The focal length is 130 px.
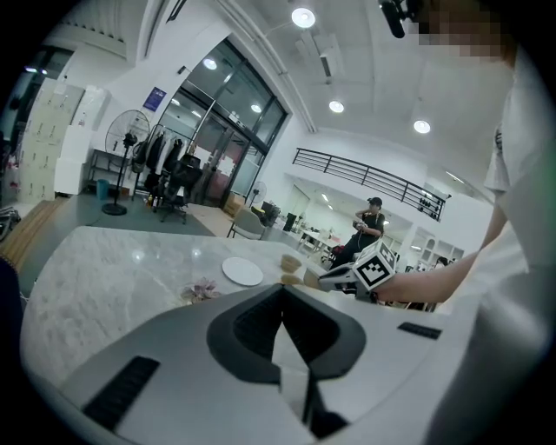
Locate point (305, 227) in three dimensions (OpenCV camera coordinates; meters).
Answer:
(1.380, 0.293, 7.058)

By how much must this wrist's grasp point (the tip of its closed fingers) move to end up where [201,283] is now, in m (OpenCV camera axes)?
(-0.170, 0.074, 0.123)

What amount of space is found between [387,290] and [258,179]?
4.76 meters

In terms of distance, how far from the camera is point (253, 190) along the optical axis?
4.51 metres

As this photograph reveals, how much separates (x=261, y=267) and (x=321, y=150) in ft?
18.72

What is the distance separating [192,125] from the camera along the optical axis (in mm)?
2348

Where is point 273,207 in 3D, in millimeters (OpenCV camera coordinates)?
(-244, -531, 4722)

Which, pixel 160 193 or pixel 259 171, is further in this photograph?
pixel 259 171

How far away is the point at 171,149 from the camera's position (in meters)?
2.04

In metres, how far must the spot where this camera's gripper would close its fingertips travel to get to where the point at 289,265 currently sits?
0.52

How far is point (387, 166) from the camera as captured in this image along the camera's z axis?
3.75 meters

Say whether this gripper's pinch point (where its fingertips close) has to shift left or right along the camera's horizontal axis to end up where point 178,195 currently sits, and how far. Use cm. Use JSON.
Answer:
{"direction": "left", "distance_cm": 162.1}

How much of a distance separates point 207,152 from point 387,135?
6.04m

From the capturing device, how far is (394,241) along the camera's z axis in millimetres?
5196

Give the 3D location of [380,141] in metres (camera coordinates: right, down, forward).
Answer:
(3.916, -3.166, 3.925)

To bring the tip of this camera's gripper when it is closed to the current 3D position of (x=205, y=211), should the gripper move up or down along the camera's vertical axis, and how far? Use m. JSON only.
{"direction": "up", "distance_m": 0.320}

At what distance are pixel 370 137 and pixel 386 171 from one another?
5.235ft

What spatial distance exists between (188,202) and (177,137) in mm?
1622

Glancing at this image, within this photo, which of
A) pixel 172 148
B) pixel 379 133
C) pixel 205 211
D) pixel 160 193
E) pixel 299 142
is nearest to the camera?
pixel 160 193

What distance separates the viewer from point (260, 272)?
490mm

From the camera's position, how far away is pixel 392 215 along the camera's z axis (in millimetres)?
3690

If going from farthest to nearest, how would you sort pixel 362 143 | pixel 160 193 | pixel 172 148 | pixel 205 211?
pixel 362 143 → pixel 205 211 → pixel 172 148 → pixel 160 193

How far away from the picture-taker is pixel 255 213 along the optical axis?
166.11 inches

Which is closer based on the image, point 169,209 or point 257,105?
point 169,209

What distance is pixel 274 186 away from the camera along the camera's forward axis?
5271 millimetres

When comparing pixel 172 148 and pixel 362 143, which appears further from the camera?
pixel 362 143

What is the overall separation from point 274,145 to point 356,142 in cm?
327.6
